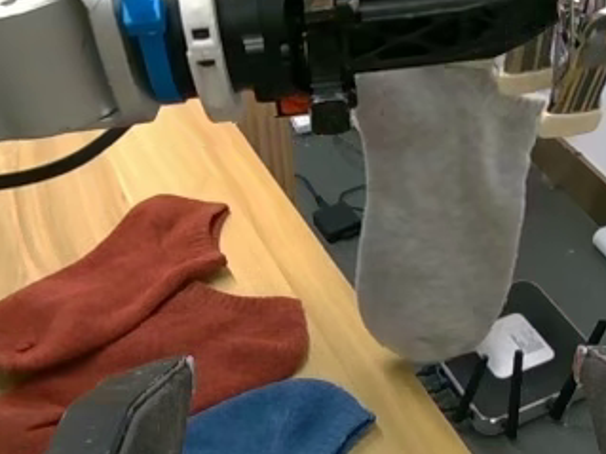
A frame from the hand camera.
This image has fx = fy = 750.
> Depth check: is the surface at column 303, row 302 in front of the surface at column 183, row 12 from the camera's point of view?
No.
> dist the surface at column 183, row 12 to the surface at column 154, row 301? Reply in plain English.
Looks like 24.8 centimetres.
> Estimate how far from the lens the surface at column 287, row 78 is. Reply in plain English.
Close to 25.7 centimetres.
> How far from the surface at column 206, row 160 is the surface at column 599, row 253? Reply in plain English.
Looks like 97.5 centimetres.
